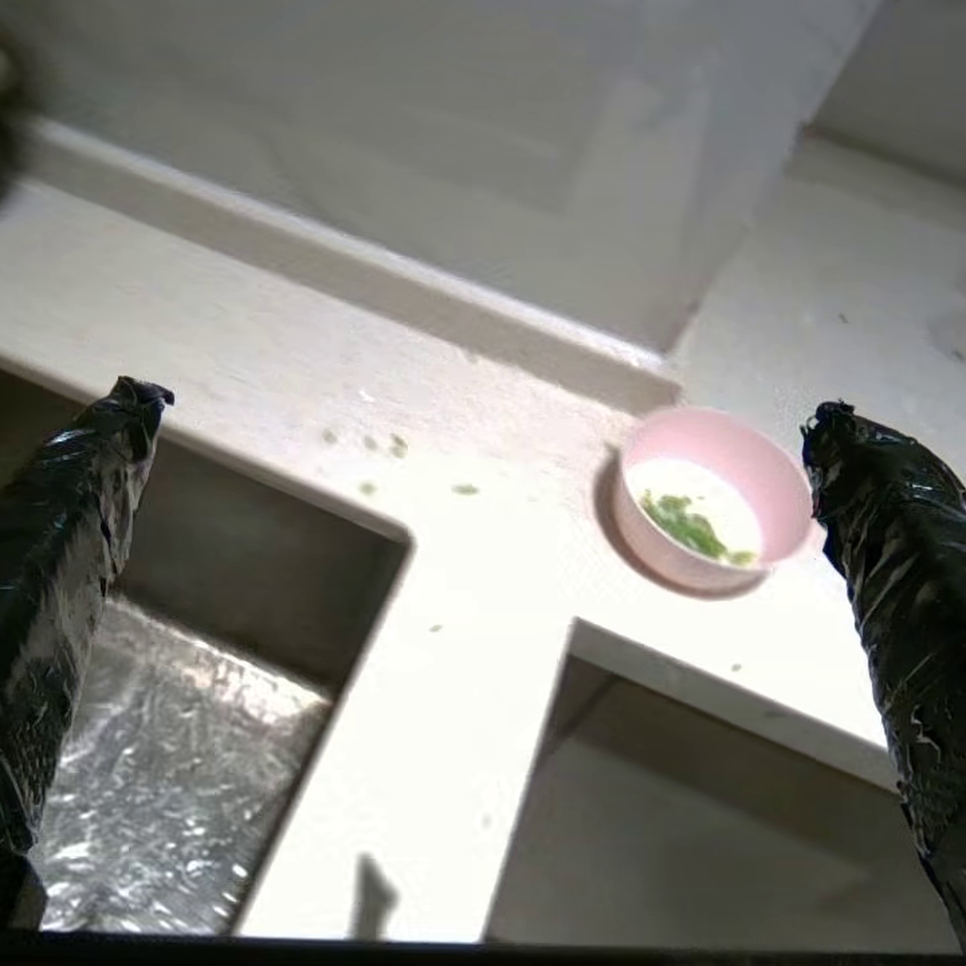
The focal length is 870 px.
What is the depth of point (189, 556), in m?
0.605
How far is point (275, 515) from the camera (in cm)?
54.3
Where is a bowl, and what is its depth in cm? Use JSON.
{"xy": [692, 458], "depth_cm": 60.8}
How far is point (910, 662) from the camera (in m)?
0.101
